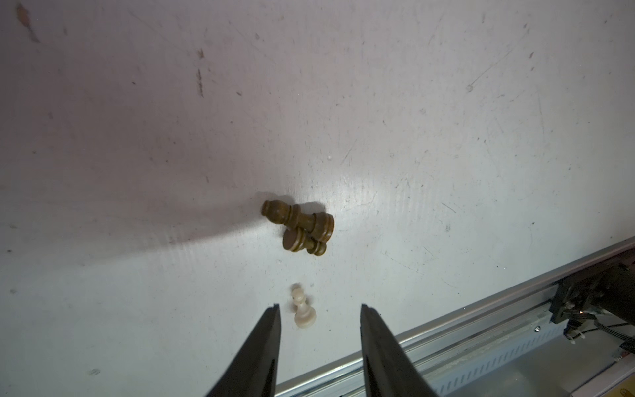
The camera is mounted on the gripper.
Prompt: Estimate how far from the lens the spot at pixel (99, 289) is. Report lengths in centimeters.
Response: 11.5 cm

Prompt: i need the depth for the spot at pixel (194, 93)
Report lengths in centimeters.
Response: 10.1 cm

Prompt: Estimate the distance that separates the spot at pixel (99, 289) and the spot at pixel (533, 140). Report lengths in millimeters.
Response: 314 mm

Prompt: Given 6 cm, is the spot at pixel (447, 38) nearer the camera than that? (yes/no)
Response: no

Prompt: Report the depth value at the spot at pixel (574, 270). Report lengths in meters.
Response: 0.290 m

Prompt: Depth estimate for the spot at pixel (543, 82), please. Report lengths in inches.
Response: 6.6 in

